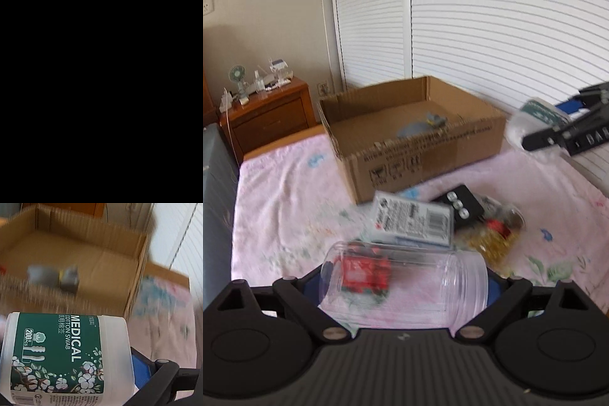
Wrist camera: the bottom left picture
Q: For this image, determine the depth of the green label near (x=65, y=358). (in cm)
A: about 11.1 cm
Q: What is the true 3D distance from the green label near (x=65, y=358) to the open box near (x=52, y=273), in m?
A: about 0.198 m
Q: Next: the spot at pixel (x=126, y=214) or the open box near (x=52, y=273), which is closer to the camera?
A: the open box near (x=52, y=273)
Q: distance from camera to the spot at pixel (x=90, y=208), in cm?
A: about 110.3 cm
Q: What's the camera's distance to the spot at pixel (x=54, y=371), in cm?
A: about 10.6 cm
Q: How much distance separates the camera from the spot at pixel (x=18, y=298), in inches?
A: about 9.8 in
